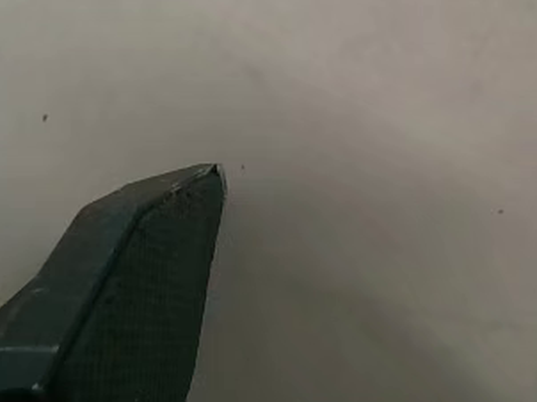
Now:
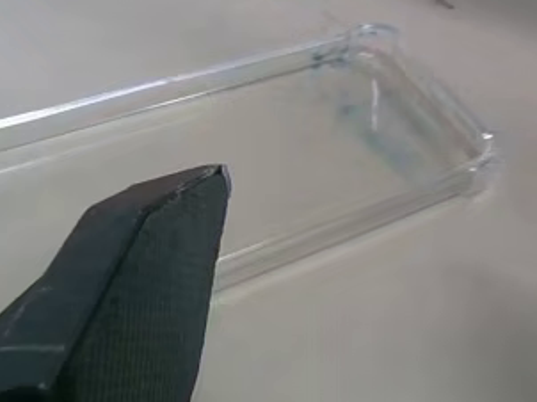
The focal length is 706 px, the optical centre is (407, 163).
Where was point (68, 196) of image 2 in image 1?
out of view
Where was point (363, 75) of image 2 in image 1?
out of view
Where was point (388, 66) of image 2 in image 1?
out of view
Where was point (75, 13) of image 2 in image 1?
out of view
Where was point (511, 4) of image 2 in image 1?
out of view
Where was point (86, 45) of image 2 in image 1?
out of view
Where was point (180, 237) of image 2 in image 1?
on the gripper
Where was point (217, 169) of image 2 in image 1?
on the gripper
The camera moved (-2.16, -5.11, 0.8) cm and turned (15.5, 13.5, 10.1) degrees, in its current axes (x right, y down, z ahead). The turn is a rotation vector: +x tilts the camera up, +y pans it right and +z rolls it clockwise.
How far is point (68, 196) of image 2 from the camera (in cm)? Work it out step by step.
Same point in image 1: out of view, so can't triangulate
Depth by eye: about 14.6 cm
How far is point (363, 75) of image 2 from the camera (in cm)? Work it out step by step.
Same point in image 1: out of view, so can't triangulate
Depth by eye: about 19.2 cm
